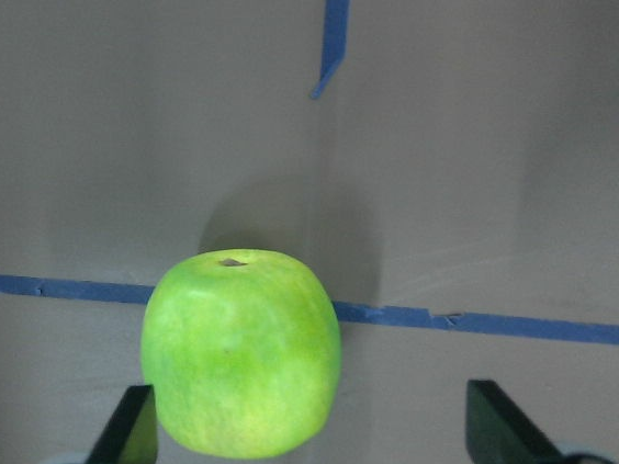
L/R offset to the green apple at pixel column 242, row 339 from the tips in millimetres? left 22
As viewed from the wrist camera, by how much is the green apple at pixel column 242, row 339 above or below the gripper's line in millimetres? up 11
